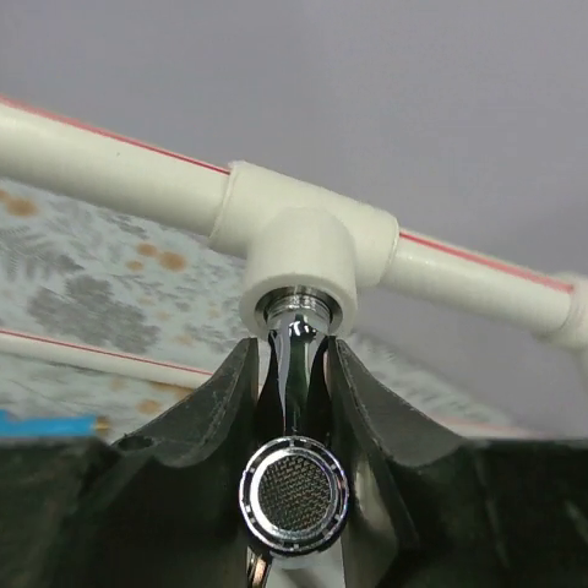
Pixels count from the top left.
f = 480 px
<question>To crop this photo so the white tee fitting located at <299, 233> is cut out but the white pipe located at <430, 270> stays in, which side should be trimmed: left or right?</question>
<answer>Left</answer>
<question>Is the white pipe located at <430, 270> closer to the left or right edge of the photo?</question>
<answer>Right</answer>
